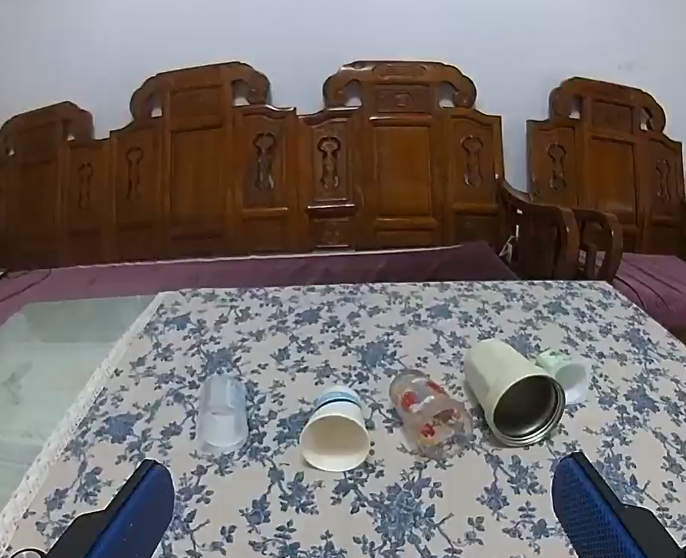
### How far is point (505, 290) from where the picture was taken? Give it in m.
0.921 m.

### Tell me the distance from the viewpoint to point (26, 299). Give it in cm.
127.9 cm.

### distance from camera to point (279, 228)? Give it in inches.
62.8 in.

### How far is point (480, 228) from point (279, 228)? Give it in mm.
692 mm.

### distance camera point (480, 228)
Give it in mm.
1583 mm.

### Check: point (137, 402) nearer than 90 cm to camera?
Yes.

